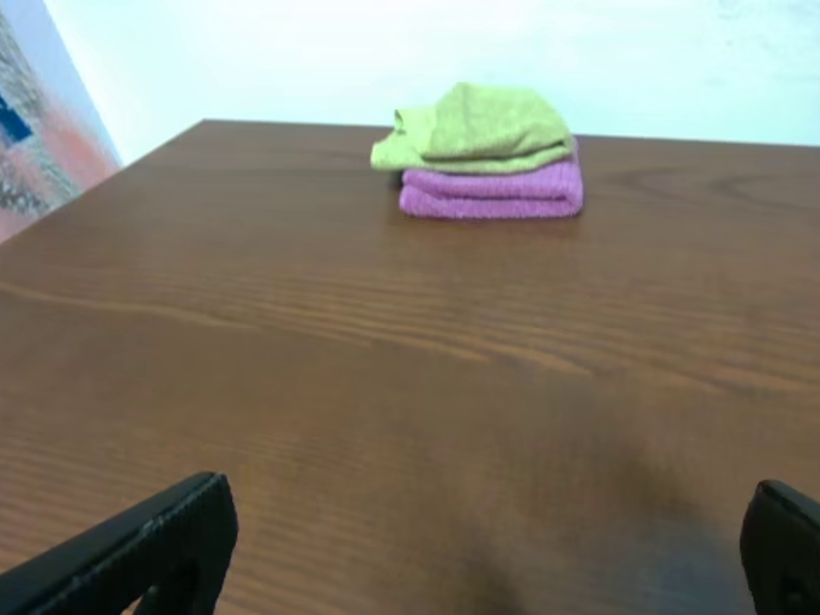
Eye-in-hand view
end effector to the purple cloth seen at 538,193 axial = 36.5 centimeters.
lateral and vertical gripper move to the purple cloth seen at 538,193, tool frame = Right 4.4 centimeters, down 4.0 centimeters.
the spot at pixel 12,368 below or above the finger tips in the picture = Above.
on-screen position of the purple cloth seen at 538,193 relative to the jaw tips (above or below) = Above.
